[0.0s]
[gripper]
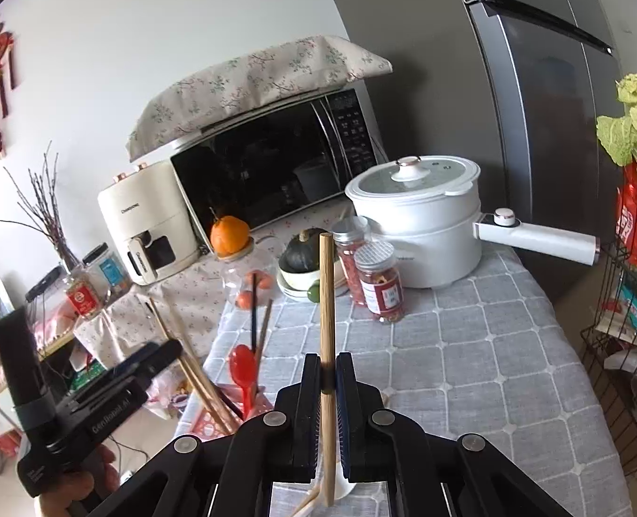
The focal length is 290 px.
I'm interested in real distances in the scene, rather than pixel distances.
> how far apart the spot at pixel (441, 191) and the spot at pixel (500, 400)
28.1 cm.
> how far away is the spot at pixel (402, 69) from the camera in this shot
64.8 cm.
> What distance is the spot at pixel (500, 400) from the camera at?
25.8 cm.
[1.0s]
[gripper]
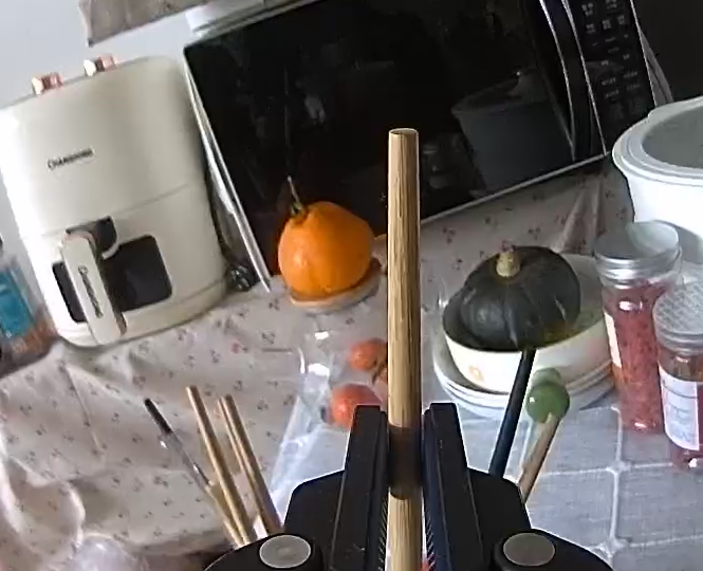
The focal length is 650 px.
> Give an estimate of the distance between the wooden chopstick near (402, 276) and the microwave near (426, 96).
50.5 cm.
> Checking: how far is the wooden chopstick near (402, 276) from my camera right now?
13.2 cm.
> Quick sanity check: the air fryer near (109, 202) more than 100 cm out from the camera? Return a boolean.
False
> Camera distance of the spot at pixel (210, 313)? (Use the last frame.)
70.8 cm.
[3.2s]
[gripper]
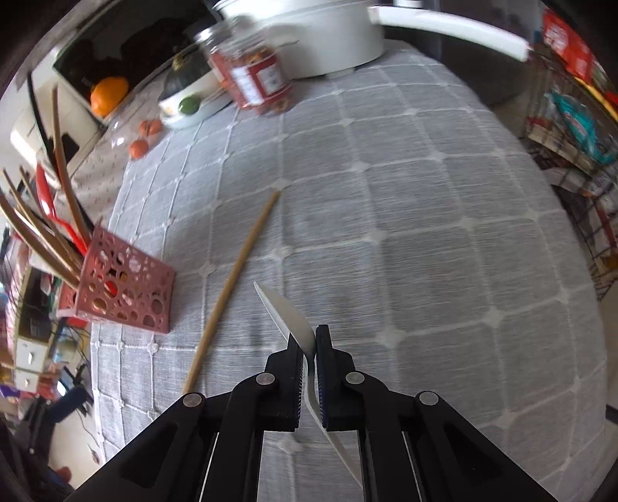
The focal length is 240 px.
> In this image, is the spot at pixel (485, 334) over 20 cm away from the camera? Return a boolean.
False
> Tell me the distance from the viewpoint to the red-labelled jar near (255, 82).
19.8 cm.
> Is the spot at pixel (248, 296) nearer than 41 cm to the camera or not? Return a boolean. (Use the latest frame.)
True
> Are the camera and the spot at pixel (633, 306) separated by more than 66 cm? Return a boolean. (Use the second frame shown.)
False
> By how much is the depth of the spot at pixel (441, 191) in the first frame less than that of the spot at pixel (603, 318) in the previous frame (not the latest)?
8.5 cm.
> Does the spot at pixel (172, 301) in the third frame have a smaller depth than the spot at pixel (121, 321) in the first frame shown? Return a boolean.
True
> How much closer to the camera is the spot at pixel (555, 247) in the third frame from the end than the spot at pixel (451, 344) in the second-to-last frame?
19.6 cm.
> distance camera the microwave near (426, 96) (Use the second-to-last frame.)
60.1 cm.
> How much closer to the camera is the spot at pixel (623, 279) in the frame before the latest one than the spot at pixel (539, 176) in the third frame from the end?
5.9 cm.
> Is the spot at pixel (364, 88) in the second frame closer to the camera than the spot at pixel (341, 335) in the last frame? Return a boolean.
False
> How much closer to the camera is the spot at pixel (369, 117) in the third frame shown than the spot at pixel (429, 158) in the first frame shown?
31.5 cm.
